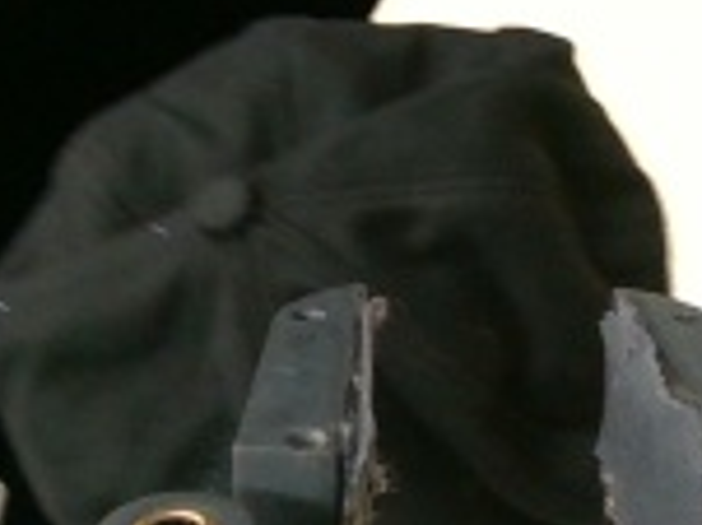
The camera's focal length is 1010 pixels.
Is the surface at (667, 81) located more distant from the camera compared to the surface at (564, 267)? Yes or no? Yes.
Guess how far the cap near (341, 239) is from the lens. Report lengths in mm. 274
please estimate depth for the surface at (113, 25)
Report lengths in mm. 1354
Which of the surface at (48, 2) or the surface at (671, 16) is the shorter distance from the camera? surface at (671, 16)
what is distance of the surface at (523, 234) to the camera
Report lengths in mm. 271
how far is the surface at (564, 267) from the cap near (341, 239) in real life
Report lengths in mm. 62
